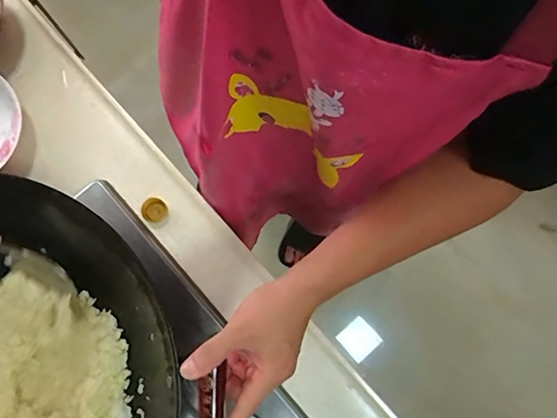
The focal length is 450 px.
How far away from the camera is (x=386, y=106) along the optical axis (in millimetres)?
308

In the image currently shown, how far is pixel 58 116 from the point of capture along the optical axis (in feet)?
2.273

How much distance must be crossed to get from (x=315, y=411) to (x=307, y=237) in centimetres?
66.0

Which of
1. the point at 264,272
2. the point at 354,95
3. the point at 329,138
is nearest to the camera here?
the point at 354,95

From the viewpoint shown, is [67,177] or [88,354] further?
[67,177]

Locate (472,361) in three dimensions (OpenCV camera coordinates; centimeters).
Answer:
(85.1, 66.8, 199.2)

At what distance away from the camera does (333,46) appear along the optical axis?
25.2cm

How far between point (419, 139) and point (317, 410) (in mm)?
714

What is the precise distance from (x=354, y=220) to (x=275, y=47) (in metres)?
0.184

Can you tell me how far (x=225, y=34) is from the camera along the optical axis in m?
0.338

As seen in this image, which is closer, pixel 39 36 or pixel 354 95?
pixel 354 95

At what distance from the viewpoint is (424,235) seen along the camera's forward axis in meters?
0.439

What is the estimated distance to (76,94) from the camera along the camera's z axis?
69.9 cm

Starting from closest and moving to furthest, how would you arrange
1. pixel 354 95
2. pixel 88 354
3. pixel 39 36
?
pixel 354 95, pixel 88 354, pixel 39 36

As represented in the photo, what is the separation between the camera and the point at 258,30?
0.329 metres

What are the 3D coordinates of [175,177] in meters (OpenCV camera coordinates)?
(-0.153, -0.047, 0.676)

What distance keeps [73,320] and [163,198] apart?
228mm

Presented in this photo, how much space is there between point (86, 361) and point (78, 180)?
26.8 centimetres

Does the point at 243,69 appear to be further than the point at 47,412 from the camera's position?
No

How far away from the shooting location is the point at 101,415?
49.9 centimetres

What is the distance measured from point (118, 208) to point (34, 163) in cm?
14.4

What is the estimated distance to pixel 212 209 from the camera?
2.185ft

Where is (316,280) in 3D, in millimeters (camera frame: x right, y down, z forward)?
(36, 67, 425)
